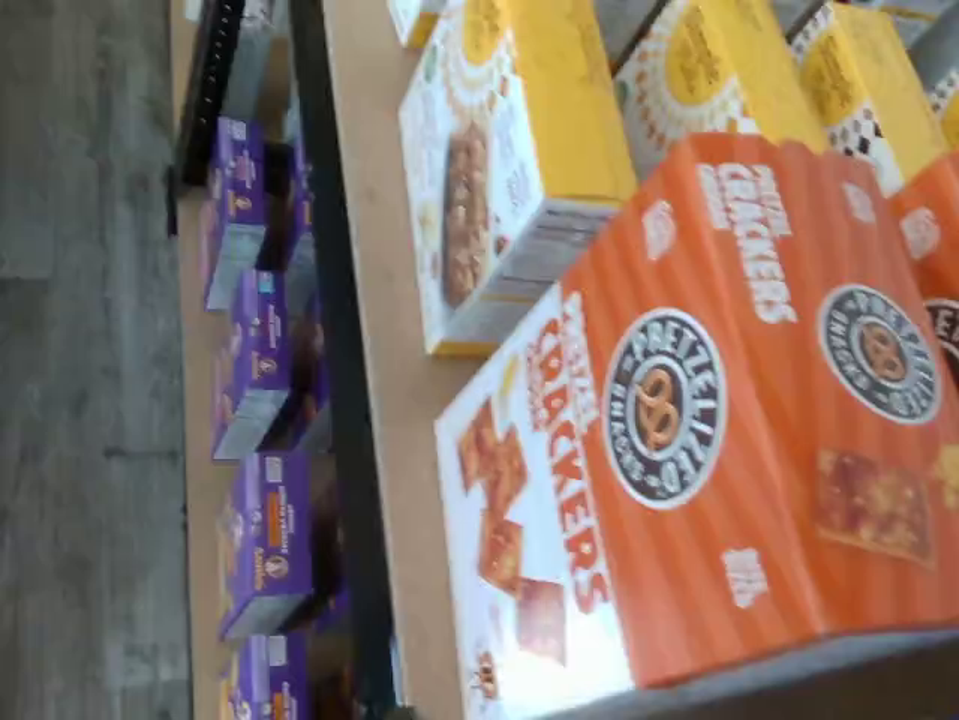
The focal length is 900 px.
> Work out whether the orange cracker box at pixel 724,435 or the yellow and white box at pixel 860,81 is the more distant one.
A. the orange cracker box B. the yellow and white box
B. the yellow and white box
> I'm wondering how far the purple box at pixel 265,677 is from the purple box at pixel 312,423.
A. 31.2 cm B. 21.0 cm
A. 31.2 cm
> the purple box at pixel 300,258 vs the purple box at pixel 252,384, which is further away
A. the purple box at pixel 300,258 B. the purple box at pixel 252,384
A. the purple box at pixel 300,258
